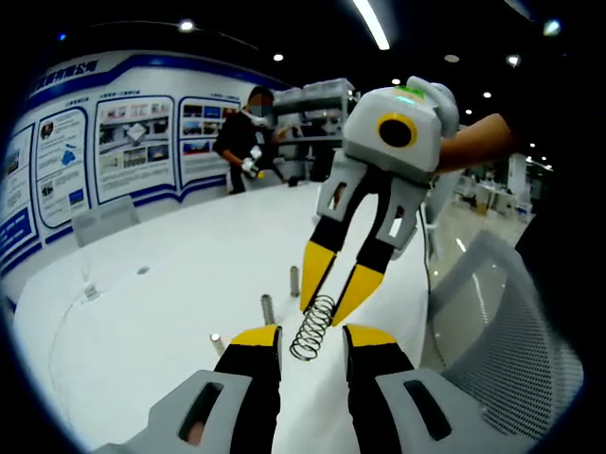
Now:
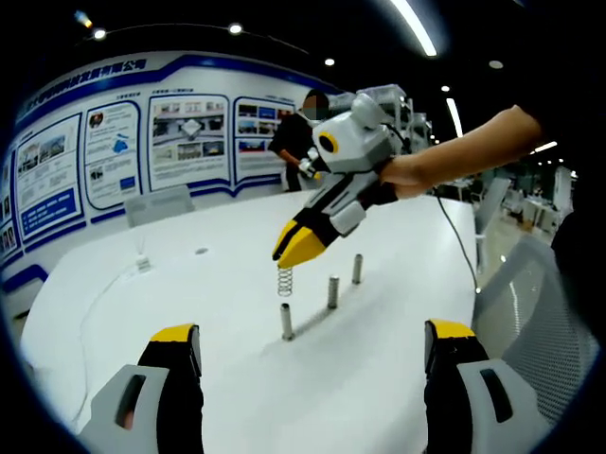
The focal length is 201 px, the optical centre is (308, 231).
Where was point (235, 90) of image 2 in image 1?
[180, 90]
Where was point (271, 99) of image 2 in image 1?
[216, 98]
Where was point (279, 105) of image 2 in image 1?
[224, 103]
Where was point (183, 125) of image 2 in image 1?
[128, 130]
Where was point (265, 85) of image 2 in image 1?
[211, 83]
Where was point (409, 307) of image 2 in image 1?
[354, 319]
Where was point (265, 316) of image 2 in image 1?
[204, 341]
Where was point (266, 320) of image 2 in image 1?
[206, 345]
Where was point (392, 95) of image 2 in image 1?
[340, 88]
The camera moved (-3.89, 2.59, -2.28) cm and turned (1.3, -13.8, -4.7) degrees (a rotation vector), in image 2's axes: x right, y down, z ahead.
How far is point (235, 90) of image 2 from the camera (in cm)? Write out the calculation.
In image 1: (180, 90)
Lens distortion: too large to triangulate
Depth ≈ 186.7 cm
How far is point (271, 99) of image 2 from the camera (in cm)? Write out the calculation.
In image 1: (216, 98)
Lens distortion: too large to triangulate
Depth ≈ 224.7 cm
